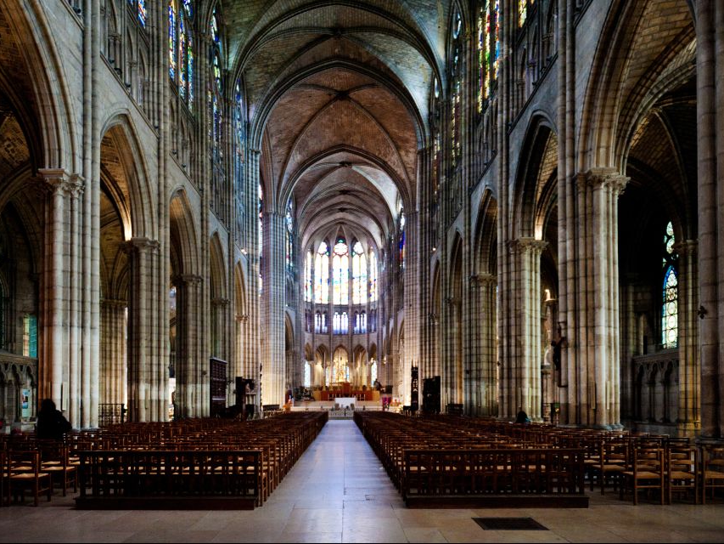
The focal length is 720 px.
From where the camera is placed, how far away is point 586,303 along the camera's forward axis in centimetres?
1829

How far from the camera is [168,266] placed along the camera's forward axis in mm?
26436

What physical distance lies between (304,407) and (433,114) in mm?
30020

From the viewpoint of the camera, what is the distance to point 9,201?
97.6 ft

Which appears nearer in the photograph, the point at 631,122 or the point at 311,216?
the point at 631,122

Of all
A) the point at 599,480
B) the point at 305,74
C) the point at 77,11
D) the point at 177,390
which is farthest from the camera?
the point at 305,74

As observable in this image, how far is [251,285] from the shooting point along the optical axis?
163 ft

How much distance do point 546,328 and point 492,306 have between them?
1233cm

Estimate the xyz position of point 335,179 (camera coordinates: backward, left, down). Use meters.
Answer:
(-72.09, 2.64, -9.22)

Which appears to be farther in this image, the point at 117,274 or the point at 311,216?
the point at 311,216

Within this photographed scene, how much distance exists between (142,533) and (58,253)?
10237mm

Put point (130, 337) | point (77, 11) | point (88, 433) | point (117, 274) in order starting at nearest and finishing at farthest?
point (88, 433) < point (77, 11) < point (130, 337) < point (117, 274)

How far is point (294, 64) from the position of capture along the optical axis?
48.0 metres

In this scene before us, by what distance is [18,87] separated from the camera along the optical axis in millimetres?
17381

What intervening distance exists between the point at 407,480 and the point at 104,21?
1605cm

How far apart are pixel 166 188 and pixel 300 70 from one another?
2544 cm

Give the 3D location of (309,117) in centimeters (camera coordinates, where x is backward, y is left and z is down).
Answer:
(-5721, 419, -1225)

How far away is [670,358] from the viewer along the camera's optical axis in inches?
1155

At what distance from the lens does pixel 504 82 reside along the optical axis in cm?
2657

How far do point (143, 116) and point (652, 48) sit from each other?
1571 cm

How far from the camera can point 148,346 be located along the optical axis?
82.9ft

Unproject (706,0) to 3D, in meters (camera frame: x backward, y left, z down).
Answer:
(-11.74, -5.56, -4.38)

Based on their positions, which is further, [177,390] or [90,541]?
[177,390]
